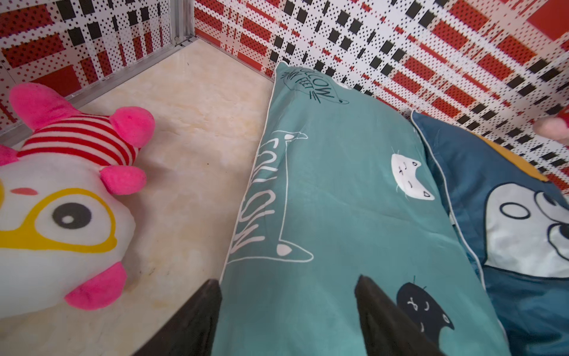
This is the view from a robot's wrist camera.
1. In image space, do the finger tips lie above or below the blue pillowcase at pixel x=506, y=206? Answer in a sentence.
In the picture, the finger tips are below the blue pillowcase at pixel x=506, y=206.
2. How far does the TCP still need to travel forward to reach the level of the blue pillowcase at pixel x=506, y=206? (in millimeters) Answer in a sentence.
Projected onto the approach axis, the distance from the fingertips to the blue pillowcase at pixel x=506, y=206 comes to 190 millimeters.
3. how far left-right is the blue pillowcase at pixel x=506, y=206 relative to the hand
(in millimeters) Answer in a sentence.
The lateral move that lines the hand up with the blue pillowcase at pixel x=506, y=206 is 342 millimeters to the right.
